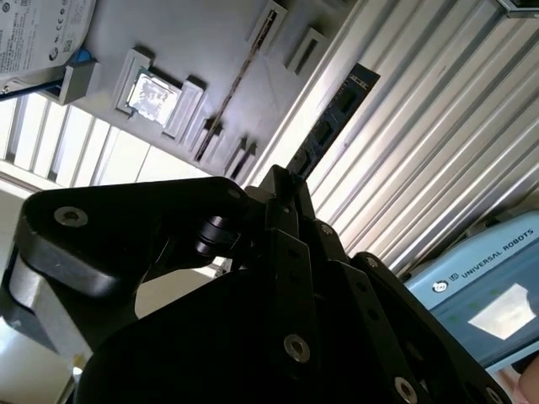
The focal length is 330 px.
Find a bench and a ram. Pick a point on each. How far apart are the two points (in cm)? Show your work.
Bench: at (438, 126), depth ≈ 31.1 cm
Ram: at (337, 114), depth ≈ 14.0 cm
Offset in the image plane ≈ 13.5 cm
Depth offset = 31.1 − 14.0 = 17.1 cm
Distance = √(offset in the image plane² + depth offset²) = √(13.5² + 17.1²) = 21.8 cm
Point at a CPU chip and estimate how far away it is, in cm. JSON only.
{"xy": [156, 94], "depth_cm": 27.7}
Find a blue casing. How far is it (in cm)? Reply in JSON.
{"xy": [493, 287], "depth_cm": 36.6}
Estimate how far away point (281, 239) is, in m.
0.10
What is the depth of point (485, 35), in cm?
27.3
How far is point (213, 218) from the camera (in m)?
0.10
